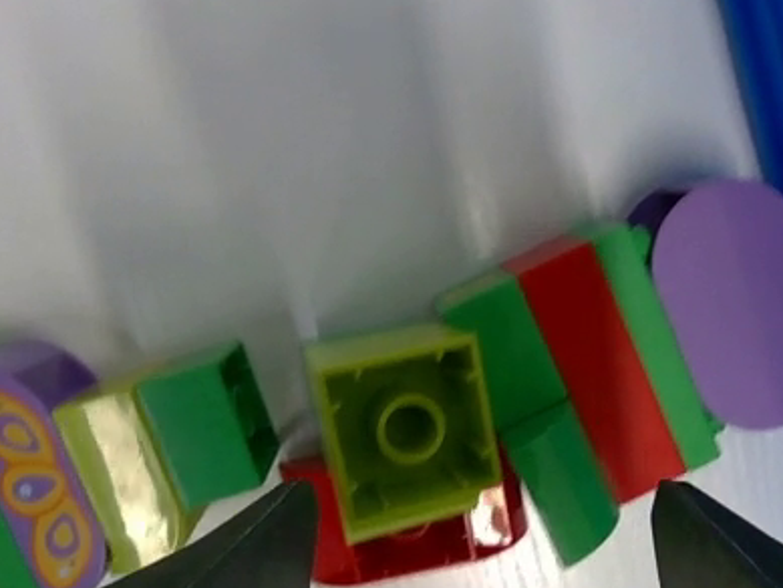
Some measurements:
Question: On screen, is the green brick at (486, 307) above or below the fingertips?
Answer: above

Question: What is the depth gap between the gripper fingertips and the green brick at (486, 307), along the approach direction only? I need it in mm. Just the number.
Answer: 52

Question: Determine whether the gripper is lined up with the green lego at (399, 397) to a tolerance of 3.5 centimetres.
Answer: yes

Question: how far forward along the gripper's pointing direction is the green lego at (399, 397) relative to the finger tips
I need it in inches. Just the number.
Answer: 0.9

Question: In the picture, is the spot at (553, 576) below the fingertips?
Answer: yes

